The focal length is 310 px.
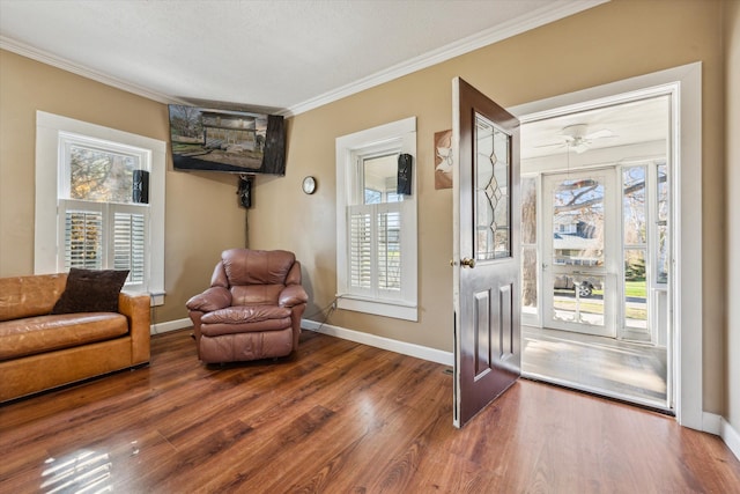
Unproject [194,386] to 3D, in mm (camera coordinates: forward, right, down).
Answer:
(2248, -1282, 1024)

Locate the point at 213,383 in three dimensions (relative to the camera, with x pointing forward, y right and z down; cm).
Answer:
(231, -118, 102)

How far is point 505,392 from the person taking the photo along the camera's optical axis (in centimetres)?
218

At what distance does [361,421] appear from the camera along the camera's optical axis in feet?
5.96

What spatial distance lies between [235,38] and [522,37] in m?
2.23

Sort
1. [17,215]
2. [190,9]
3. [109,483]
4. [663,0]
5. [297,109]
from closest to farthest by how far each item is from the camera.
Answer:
1. [109,483]
2. [663,0]
3. [190,9]
4. [17,215]
5. [297,109]

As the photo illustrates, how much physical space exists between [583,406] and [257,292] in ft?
9.49

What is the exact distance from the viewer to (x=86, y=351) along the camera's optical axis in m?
2.29

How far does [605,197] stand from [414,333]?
9.49 feet

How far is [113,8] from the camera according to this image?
2.14 m

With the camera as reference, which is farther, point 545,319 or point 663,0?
point 545,319

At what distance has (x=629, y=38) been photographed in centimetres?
191

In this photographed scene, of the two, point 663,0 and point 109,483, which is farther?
point 663,0

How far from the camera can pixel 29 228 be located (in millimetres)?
2678

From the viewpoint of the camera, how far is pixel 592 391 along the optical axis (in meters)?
2.12

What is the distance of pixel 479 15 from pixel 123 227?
3.83m

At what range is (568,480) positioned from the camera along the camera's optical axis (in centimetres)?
136

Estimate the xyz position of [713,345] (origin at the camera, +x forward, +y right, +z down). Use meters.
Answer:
(1.70, 1.90, 0.54)

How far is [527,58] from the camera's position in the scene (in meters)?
2.27

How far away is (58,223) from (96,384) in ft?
5.23

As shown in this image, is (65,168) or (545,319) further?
(545,319)

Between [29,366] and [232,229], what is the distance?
243 centimetres

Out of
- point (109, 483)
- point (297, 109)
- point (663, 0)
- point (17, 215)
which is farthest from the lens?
point (297, 109)
